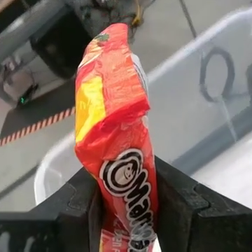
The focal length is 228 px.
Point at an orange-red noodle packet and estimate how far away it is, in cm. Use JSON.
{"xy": [114, 119], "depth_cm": 6.4}
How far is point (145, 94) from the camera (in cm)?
6.7
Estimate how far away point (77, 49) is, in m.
2.101
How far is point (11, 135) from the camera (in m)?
2.179
